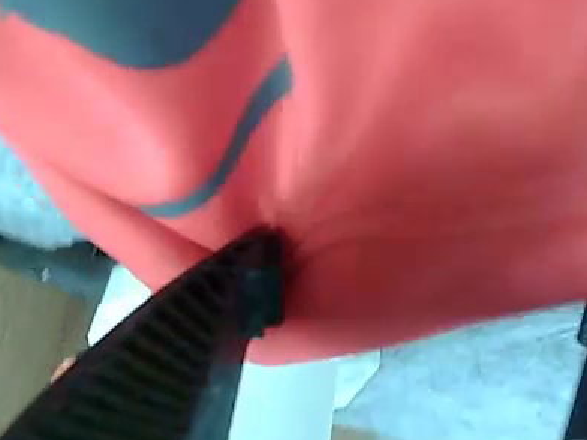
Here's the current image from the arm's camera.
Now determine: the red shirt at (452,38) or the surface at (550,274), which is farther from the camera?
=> The surface at (550,274)
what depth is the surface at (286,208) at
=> 143 millimetres
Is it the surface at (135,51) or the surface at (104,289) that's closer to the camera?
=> The surface at (135,51)
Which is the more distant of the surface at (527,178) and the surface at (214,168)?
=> The surface at (214,168)
